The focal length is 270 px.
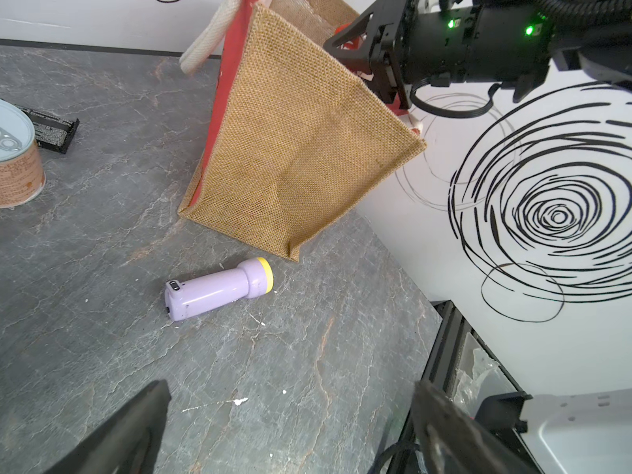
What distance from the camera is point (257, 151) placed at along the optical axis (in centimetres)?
29.3

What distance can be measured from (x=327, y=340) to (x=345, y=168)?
22.6 centimetres

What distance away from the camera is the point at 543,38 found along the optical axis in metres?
0.221

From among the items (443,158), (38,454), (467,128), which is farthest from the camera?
(443,158)

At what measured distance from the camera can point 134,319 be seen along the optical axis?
0.255 m

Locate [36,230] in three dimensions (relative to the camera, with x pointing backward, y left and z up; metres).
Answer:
(-0.240, 0.281, 0.006)

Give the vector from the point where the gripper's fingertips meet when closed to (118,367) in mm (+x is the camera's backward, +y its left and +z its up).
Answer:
(-136, 176, -63)

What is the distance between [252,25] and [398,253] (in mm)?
539

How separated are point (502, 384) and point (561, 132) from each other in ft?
1.449

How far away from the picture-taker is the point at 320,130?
0.913ft

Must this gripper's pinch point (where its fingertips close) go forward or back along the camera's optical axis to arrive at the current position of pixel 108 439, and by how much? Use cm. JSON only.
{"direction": "back", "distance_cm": 3.4}

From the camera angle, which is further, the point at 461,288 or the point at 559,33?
the point at 461,288

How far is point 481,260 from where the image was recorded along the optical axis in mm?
552

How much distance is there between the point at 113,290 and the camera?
0.837 ft

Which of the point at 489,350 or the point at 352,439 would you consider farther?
the point at 489,350

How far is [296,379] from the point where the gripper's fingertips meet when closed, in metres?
0.260

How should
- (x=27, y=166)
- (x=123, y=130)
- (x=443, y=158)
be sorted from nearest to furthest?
(x=27, y=166) → (x=123, y=130) → (x=443, y=158)

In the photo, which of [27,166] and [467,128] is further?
[467,128]

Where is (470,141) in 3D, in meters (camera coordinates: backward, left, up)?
(-0.492, -0.265, 0.155)

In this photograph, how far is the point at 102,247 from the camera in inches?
10.52

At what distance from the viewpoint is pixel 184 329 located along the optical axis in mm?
279

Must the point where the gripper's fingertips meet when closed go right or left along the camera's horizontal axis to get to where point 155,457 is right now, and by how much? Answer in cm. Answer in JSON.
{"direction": "left", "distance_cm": 4.2}

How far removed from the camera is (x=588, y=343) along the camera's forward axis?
0.513 meters

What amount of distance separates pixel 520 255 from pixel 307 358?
428 millimetres

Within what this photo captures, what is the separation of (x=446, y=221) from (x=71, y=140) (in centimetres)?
62.4

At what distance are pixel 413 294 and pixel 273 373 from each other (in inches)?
13.75

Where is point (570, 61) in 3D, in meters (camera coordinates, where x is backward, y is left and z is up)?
(-0.231, -0.198, 0.129)
